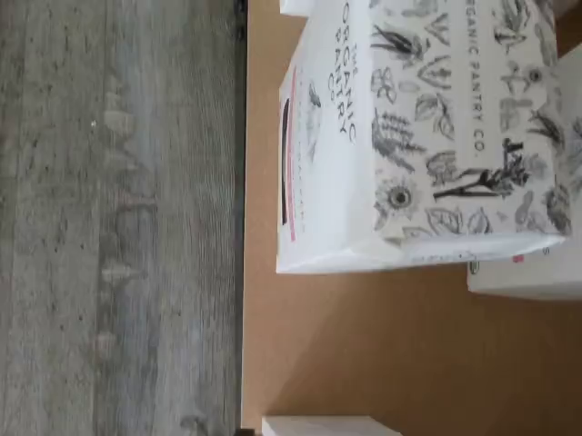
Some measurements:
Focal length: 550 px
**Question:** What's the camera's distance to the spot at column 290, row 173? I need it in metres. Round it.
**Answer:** Estimated at 0.28 meters.

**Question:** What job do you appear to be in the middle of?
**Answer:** Probably picking or packing small white cartons.

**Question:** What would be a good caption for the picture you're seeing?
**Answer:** White Organic Pantry Co cartons on a brown surface next to grey wood-grained flooring or boards.

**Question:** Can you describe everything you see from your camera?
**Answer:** Several white cartons sit on a plain brown surface, and the most visible one has grey and black plant drawings and the words 'The Organic Pantry Co'. On the left is a greyish, wood-grained surface, separated from the brown area by a dark edge. Another white carton is partly visible at the bottom.

